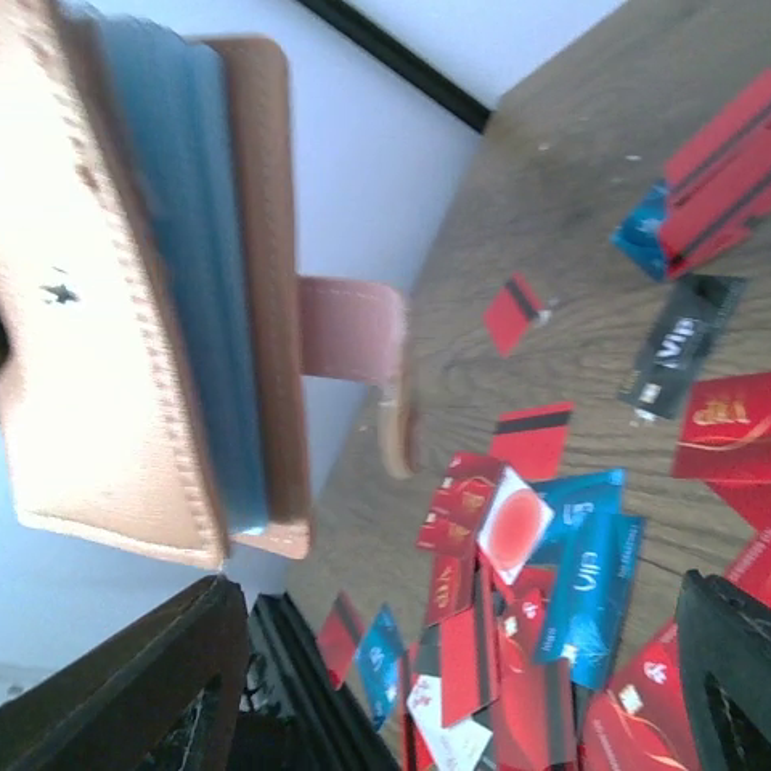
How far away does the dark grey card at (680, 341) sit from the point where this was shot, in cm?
Approx. 35.1cm.
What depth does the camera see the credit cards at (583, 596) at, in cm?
Approx. 32.5cm.
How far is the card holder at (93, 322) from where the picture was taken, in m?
Approx. 0.108m.
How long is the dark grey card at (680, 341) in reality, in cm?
Approx. 8.8cm.
